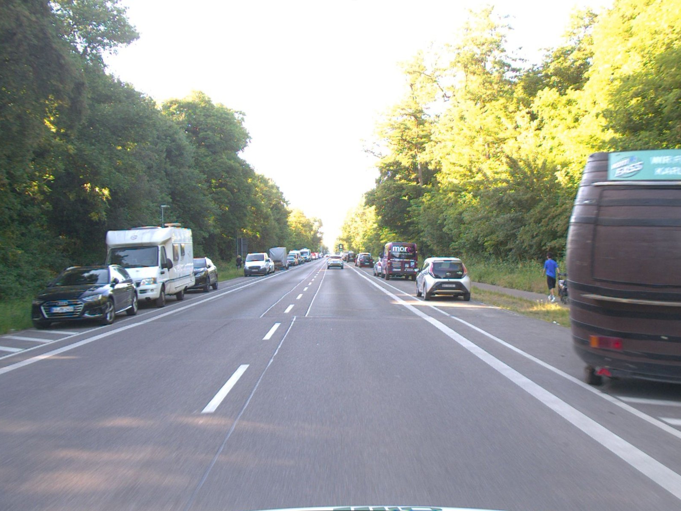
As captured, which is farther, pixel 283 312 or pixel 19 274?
pixel 19 274

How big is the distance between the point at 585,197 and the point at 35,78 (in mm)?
16098

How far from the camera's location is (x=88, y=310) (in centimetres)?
1678

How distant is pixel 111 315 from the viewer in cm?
1749

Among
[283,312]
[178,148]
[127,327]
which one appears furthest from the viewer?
[178,148]

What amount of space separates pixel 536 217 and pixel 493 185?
721 centimetres

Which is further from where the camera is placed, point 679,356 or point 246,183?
point 246,183

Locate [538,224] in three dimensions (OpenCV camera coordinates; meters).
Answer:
(9.62, -1.45, 33.28)

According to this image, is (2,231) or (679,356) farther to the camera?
(2,231)

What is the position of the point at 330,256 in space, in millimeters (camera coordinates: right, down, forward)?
(-1069, 55, 76764)

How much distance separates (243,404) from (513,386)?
3268 millimetres

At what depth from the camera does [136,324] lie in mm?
16909

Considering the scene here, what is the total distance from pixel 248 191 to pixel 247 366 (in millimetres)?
68687

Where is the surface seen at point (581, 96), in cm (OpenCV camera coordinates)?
(1221, -767, 3458)

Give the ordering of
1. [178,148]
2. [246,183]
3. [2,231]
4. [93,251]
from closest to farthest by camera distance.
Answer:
[2,231] < [93,251] < [178,148] < [246,183]

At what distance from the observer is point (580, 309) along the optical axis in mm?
8184

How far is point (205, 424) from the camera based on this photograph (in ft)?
21.1

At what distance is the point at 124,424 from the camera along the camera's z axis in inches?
251

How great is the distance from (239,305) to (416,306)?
19.4 ft

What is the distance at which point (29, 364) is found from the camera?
10721 millimetres

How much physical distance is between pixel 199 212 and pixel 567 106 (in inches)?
1398

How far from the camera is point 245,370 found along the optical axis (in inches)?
364

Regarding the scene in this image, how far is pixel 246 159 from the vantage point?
80.1m
